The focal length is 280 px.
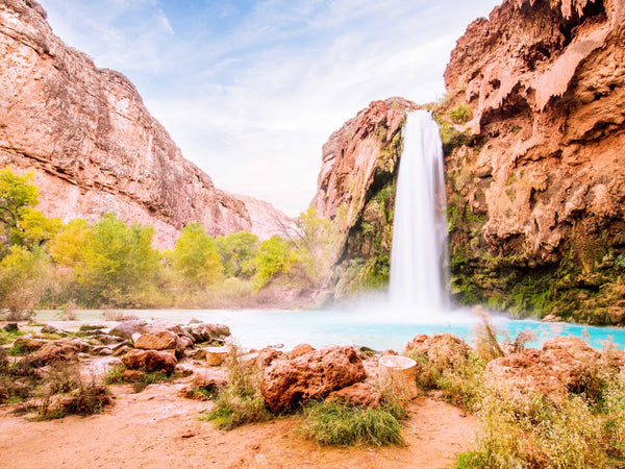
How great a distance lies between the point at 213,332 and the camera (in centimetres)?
1038

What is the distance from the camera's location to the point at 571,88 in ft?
41.7

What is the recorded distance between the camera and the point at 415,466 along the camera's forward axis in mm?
2541

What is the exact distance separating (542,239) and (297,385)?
15264 mm

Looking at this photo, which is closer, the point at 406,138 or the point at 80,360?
the point at 80,360

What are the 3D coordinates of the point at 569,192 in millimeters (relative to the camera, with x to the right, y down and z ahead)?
(11849, -1947, 13102)

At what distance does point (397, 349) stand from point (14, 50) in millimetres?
46396

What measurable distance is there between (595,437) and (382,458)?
1.89 meters

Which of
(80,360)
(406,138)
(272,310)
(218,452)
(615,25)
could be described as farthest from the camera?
(272,310)

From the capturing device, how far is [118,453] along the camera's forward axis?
2805 mm

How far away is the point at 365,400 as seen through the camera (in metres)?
3.47

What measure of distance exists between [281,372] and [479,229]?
18.2 metres

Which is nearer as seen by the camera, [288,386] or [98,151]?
[288,386]

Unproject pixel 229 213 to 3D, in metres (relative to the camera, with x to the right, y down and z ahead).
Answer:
(-21.64, -5.58, 74.19)

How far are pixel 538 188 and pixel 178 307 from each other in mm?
27592

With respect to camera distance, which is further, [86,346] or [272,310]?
[272,310]

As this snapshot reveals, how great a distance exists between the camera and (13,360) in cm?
539

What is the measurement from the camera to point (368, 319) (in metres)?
17.7

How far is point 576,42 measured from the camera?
513 inches

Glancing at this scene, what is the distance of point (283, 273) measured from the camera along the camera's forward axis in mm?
29406

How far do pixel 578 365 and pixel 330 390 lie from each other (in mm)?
3469

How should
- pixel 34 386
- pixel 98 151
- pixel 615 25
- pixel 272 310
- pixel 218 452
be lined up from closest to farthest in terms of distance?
pixel 218 452, pixel 34 386, pixel 615 25, pixel 272 310, pixel 98 151

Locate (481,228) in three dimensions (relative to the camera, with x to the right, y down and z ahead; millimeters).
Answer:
(10694, -362, 17938)
